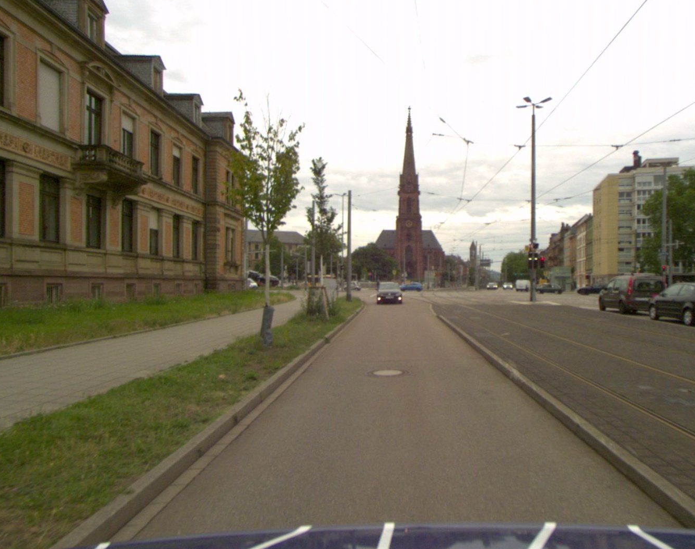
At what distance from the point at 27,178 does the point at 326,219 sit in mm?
10383

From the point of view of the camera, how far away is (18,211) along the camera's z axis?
1733 cm

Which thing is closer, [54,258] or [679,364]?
[679,364]

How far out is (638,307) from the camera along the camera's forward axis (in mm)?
19063

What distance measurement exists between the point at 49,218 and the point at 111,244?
3.13m

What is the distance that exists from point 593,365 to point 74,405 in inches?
315

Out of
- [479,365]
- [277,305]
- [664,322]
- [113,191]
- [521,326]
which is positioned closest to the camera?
[479,365]

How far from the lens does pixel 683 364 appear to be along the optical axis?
808cm

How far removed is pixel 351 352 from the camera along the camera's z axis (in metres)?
11.1

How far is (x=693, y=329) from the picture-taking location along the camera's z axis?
14.2 metres

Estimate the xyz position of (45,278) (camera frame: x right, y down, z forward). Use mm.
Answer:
(-10840, 170, 18348)

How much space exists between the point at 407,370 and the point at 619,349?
16.2 ft

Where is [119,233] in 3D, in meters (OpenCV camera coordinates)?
(-10.43, -1.88, 23.17)

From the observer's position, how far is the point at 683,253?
232 feet

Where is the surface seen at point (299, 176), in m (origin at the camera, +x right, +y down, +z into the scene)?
(-0.92, -1.99, 9.86)

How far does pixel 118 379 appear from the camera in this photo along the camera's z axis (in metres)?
7.73

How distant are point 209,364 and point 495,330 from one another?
28.4 feet

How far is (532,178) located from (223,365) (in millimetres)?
29225

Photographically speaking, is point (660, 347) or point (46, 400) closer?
point (46, 400)

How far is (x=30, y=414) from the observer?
587 centimetres

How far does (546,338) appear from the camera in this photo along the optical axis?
12.0 m

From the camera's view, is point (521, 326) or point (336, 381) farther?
point (521, 326)

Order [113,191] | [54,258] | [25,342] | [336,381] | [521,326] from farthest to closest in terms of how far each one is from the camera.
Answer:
[113,191], [54,258], [521,326], [25,342], [336,381]
